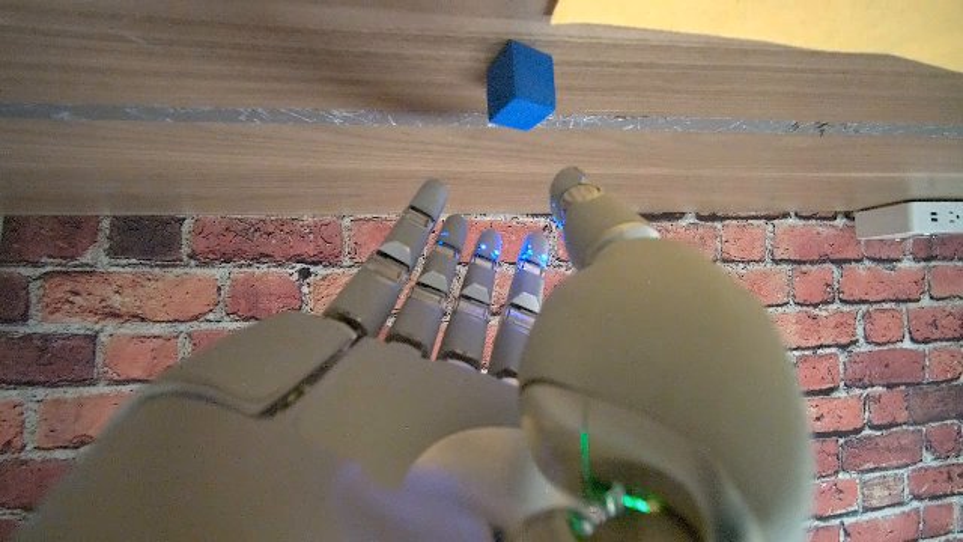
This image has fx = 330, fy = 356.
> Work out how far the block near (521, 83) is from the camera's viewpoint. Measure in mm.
Approximately 159 mm.
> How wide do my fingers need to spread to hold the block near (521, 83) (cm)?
Approximately 3.5 cm.
